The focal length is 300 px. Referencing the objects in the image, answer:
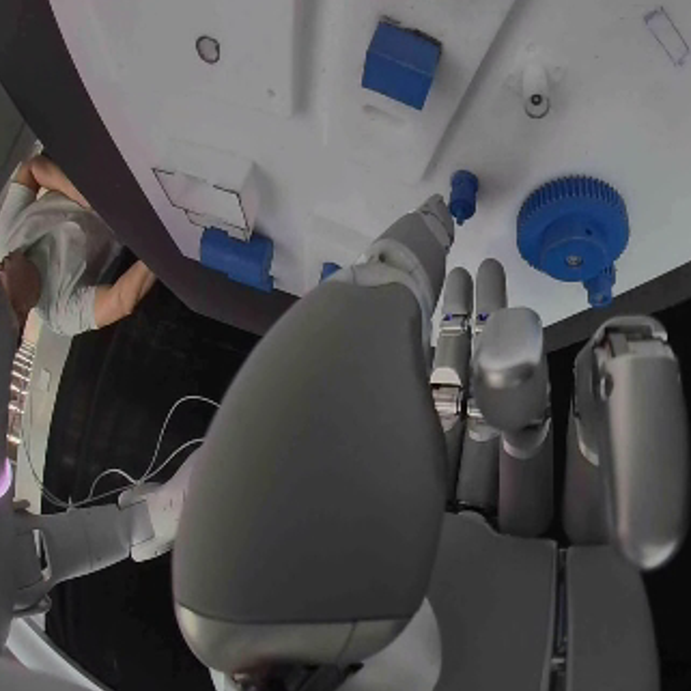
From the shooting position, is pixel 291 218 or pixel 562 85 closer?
pixel 562 85

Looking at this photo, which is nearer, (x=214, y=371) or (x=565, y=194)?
(x=565, y=194)

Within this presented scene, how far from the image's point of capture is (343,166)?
14.9 centimetres

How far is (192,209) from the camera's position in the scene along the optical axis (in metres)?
0.200

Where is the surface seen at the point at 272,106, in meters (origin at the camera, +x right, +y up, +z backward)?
(-0.037, 0.087, -0.117)

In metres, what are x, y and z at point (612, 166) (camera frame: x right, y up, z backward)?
(0.112, 0.063, -0.080)

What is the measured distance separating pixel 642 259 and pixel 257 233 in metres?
0.284

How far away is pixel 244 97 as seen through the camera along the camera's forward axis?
0.116m

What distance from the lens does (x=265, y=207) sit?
0.673ft

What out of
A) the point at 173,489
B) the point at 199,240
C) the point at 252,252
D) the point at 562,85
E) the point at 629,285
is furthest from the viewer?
the point at 173,489

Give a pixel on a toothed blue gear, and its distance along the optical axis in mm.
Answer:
(573,222), 101 mm

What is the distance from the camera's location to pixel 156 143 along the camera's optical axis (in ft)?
0.540

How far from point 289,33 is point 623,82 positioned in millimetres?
122

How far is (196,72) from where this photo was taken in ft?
0.349

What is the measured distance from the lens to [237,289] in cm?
42.9

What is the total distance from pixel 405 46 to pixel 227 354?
1.357 m

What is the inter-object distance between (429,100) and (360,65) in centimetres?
2.8

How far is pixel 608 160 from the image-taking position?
0.080 meters
